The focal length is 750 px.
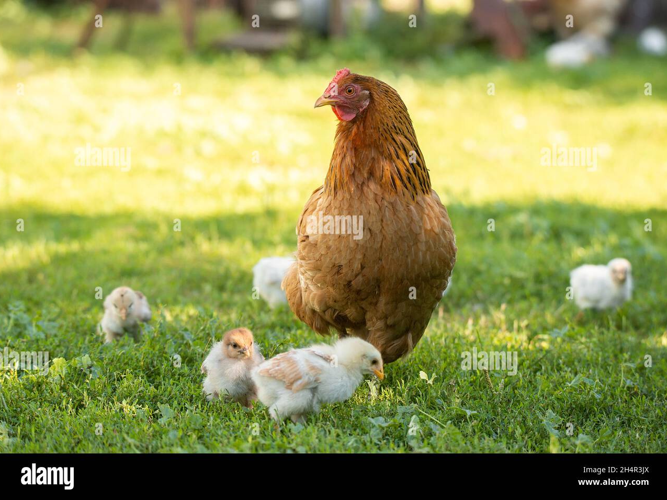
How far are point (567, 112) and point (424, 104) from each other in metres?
2.41

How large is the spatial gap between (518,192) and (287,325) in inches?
174

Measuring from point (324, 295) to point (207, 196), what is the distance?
445 cm

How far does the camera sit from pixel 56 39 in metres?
17.4

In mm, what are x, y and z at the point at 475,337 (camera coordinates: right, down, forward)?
(1075, 658, 5631)

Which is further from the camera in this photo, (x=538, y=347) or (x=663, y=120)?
(x=663, y=120)

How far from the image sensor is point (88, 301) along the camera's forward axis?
6121 mm

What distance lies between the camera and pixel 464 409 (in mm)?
4417

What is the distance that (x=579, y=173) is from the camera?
1009cm

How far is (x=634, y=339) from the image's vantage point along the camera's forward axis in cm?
565

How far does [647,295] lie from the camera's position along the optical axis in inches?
258

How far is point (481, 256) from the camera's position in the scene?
727 cm

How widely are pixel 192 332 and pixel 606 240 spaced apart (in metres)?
4.61

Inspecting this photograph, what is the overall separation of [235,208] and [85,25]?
38.4 feet

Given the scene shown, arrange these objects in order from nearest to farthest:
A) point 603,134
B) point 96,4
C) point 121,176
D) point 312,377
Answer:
point 312,377
point 121,176
point 603,134
point 96,4

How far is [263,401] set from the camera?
4.27 metres

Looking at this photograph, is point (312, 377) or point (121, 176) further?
point (121, 176)

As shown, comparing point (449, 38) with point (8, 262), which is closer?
point (8, 262)

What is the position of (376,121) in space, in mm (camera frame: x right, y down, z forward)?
(257, -764, 4421)

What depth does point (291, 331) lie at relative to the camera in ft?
18.1

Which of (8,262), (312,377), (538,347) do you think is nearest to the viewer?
(312,377)

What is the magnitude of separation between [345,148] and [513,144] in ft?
23.2

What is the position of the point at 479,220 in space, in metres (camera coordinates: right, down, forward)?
(1.61, -0.33, 8.22)
